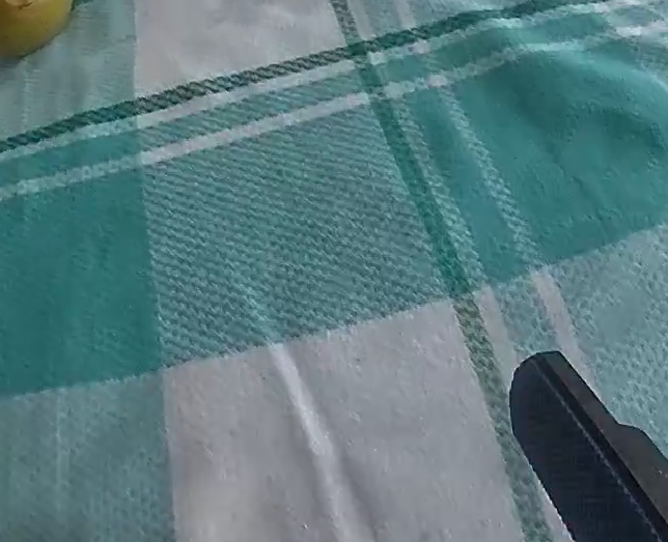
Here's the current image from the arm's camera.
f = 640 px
Give me the depth of point <30, 531>. Measure in centimeters. Roughly is fine.
=> 14 cm
Say the depth of point <112, 248>. Measure in centimeters. Roughly is fine.
=> 18 cm
So how far away from us is point <495, 150> in this picture, in centimeters? Roughly is fine.
=> 18 cm
Report the depth value at point <240, 86>. Measure in centimeters. Roughly is fine.
=> 21 cm
